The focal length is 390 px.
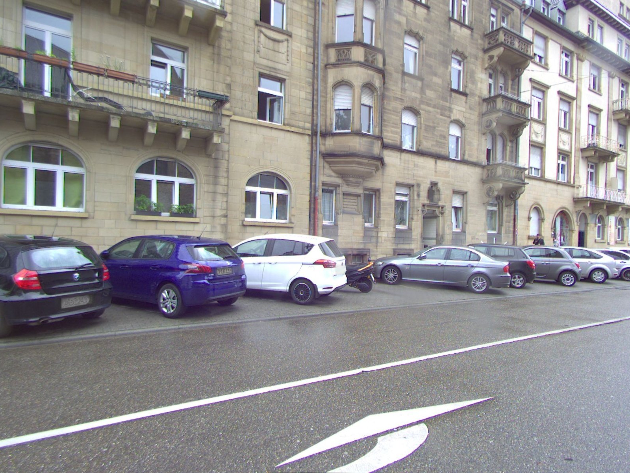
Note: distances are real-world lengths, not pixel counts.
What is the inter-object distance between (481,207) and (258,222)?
553 inches

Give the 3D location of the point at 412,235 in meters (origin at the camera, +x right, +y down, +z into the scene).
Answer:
(4.87, -0.03, 19.58)

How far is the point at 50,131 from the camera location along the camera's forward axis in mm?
10912

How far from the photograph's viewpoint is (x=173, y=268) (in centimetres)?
717

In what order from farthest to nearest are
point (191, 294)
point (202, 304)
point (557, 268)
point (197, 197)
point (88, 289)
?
point (557, 268) → point (197, 197) → point (202, 304) → point (191, 294) → point (88, 289)

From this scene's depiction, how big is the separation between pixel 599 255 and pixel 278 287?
51.4ft

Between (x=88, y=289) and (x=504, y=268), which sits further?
(x=504, y=268)

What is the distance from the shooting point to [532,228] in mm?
26030

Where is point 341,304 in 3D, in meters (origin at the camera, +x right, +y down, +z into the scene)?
(0.60, 1.52, 8.98)

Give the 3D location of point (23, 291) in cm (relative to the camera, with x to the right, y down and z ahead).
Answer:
(-414, 75, 543)

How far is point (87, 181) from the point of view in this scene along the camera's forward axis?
1142cm

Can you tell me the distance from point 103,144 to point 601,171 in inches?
1380

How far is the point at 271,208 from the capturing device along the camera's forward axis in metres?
15.5

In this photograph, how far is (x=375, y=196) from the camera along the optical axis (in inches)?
720

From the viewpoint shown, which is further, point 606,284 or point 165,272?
point 606,284

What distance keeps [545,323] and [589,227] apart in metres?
27.8

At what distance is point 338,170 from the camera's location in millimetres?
16894

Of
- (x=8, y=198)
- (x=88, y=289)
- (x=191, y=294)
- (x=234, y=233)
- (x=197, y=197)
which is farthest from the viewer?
(x=234, y=233)

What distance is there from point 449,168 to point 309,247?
14.5 m

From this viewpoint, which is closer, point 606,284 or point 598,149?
point 606,284

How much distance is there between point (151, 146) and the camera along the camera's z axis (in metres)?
12.3

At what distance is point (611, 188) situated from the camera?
31.2 m

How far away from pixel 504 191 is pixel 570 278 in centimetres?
899
